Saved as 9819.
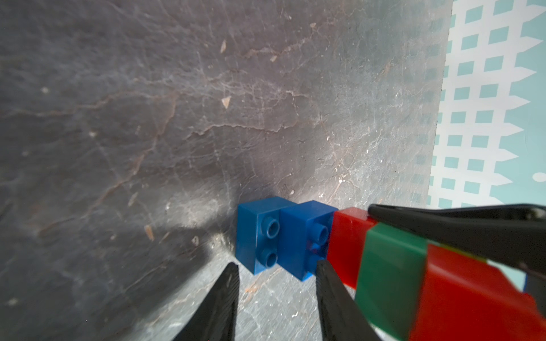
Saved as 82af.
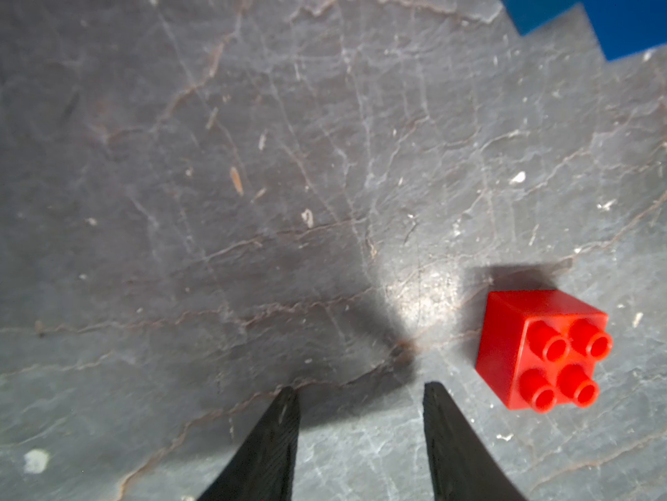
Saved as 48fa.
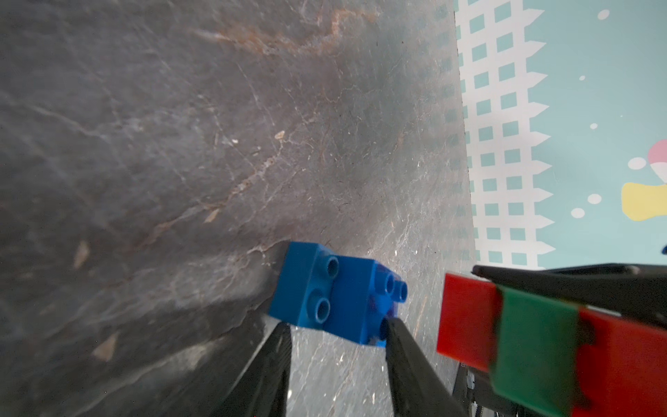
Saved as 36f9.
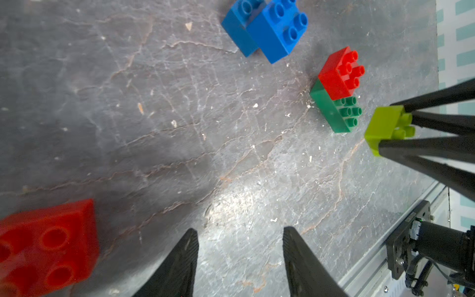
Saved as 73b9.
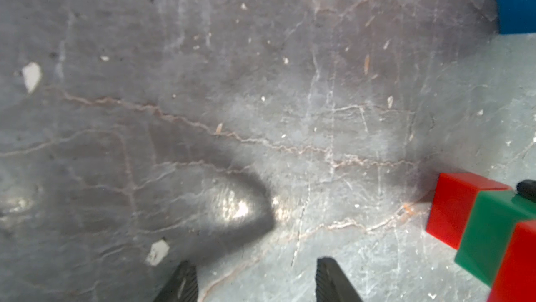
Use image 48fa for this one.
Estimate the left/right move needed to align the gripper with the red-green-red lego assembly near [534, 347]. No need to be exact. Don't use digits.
seven centimetres right
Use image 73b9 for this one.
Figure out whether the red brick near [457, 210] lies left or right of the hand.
right
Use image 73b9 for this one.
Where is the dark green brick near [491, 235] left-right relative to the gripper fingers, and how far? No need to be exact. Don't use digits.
ten centimetres right
